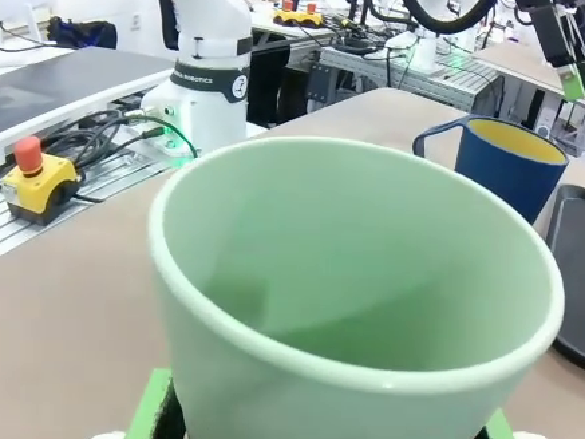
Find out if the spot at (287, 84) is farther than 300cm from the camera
No.
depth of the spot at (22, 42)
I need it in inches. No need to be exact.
I'd estimate 41in.
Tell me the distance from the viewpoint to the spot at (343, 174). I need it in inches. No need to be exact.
Depth: 5in.
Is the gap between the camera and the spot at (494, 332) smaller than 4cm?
No.
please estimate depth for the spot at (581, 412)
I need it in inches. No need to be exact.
Its depth is about 10in.
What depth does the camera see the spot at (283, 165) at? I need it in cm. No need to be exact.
That's 11cm.
